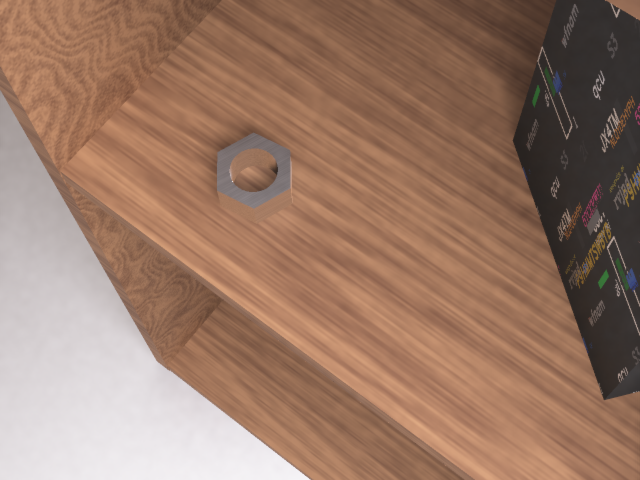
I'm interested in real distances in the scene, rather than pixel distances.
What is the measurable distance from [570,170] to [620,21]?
74mm

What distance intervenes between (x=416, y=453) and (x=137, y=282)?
0.648 ft

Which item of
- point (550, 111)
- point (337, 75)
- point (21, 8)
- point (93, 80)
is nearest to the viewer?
point (21, 8)

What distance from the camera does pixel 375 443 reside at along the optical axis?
24.30 inches

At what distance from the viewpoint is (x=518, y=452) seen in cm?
35.3

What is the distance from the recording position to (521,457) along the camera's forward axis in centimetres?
35.3

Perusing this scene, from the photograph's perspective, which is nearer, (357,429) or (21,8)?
(21,8)

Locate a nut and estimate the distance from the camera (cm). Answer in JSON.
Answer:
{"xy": [249, 157], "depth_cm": 38.8}

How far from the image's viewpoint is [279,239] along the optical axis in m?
0.384

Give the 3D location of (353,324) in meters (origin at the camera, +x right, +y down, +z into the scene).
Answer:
(0.011, 0.029, 0.371)

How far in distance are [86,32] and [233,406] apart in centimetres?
31.8

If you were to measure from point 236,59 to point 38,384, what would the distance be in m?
0.310

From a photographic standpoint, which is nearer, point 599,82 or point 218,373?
point 599,82

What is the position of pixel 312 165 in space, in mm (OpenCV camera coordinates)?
(-3, -27, 394)

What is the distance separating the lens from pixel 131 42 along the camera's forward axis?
384mm

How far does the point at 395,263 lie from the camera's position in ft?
1.244

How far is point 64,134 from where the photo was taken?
0.383 meters

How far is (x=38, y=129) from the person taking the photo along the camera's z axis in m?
0.367
